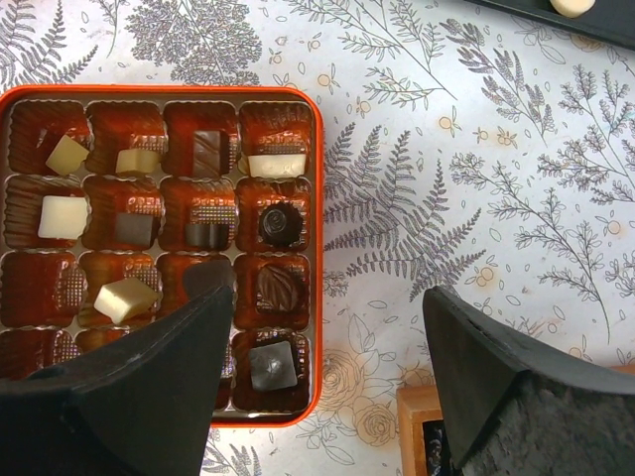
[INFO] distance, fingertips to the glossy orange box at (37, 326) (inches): 7.7
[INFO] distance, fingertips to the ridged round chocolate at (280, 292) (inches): 4.8
